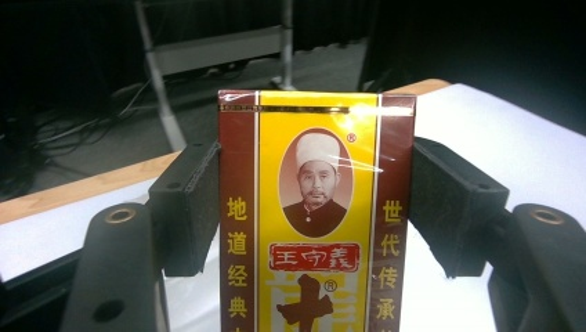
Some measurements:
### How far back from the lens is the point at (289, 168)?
The range from the camera to the point at (289, 168) is 9.6 cm.

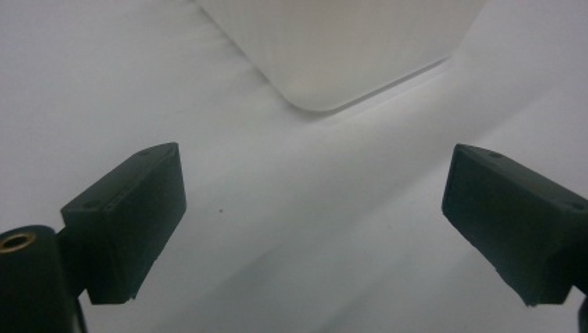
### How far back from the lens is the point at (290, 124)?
The range from the camera to the point at (290, 124) is 16.4 cm.

